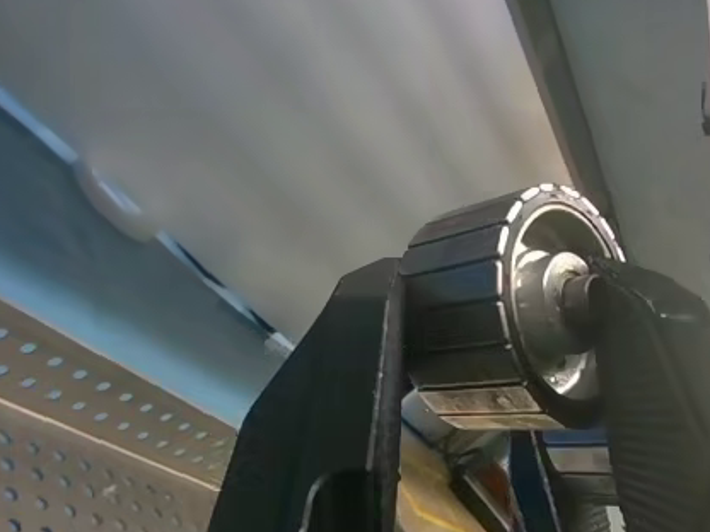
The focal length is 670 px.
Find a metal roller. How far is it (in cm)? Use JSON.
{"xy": [494, 271], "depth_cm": 9.1}
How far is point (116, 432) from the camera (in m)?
0.324
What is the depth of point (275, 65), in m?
0.635
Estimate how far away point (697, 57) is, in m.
0.386
